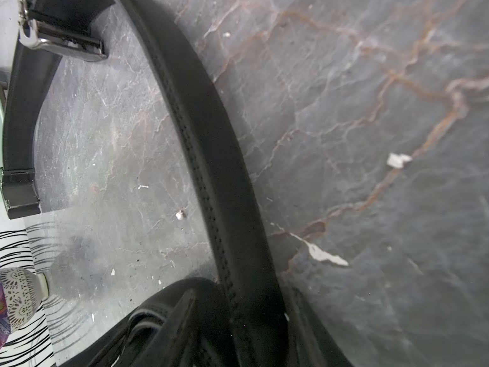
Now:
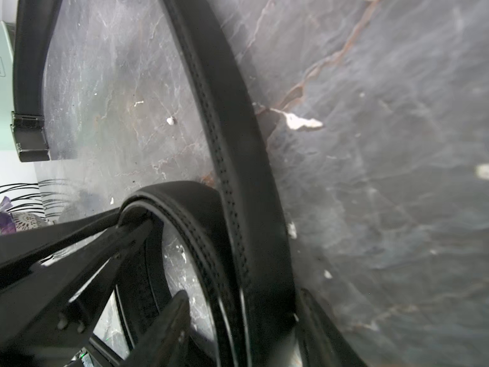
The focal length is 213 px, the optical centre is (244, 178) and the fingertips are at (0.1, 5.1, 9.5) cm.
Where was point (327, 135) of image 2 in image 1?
[354, 276]
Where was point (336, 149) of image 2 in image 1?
[365, 292]
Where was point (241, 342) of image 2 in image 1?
out of view
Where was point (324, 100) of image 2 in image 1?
[349, 242]
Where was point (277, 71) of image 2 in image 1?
[297, 200]
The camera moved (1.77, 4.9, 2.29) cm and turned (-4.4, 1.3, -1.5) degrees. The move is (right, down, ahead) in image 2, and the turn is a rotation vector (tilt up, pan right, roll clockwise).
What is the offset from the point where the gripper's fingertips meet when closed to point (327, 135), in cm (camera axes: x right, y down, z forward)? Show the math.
In image 1: (354, 276)
Lens distortion: small, but non-square pixels can throw off triangulation
Depth ≈ 8.1 cm
Right of the camera = (x - centre x) * depth / focal length = (327 - 244) * 8.1 / 213 = 3.2 cm
Down from the camera = (y - centre y) * depth / focal length = (135 - 178) * 8.1 / 213 = -1.6 cm
From the fingertips = (right, down, depth) - fingertips = (3.2, -1.6, 8.1) - (0.1, 5.1, 9.5) = (3.1, -6.7, -1.4) cm
Would the fingertips close on that exact spot? no
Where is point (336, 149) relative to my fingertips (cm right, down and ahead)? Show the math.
In image 1: (365, 292)
Lens distortion: small, but non-square pixels can throw off triangulation
Depth ≈ 8.0 cm
Right of the camera = (x - centre x) * depth / focal length = (336 - 244) * 8.0 / 213 = 3.5 cm
Down from the camera = (y - centre y) * depth / focal length = (149 - 178) * 8.0 / 213 = -1.1 cm
From the fingertips = (right, down, depth) - fingertips = (3.5, -1.1, 8.0) - (0.1, 5.1, 9.5) = (3.4, -6.2, -1.5) cm
Would the fingertips close on that exact spot? no
